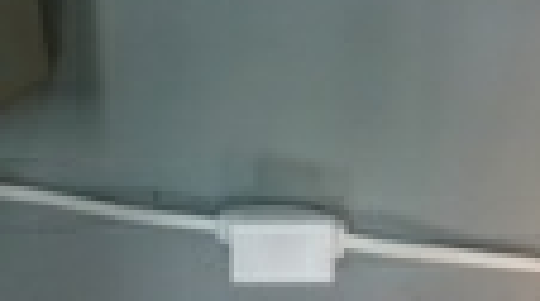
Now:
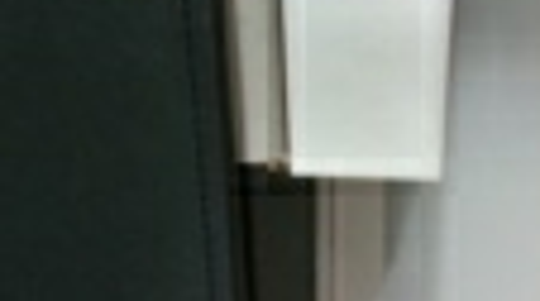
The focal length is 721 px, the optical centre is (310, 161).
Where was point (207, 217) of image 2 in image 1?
out of view
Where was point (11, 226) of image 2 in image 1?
out of view
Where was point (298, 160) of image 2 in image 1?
out of view
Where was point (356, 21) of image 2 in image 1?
out of view
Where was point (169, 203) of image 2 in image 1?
out of view
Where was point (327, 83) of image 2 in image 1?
out of view
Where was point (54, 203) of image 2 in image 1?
out of view
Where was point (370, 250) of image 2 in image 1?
[22, 21]
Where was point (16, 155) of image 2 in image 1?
out of view
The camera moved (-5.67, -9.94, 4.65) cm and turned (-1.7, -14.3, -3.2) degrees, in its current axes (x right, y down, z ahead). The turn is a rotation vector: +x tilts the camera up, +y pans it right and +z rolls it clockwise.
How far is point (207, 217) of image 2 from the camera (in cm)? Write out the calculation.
Match in image 1: out of view, so can't triangulate
Depth ≈ 15.4 cm
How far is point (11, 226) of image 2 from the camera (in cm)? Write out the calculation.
Match in image 1: out of view, so can't triangulate
Depth ≈ 17.7 cm
